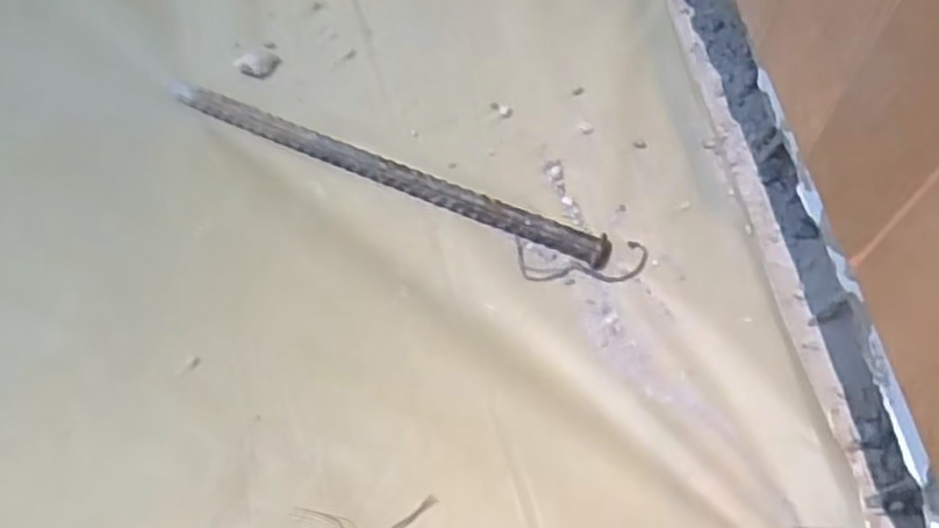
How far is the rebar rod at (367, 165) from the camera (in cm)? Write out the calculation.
Opposite edges: (173, 84), (609, 256)
Real span ≈ 31.6 cm
Span in pixels = √((609 − 173)² + (256 − 84)²) = 469 px
Focal length ≈ 790 px
Depth = focal length × real span ÷ span in pixels = 790 × 31.6 ÷ 469 = 53.2 cm
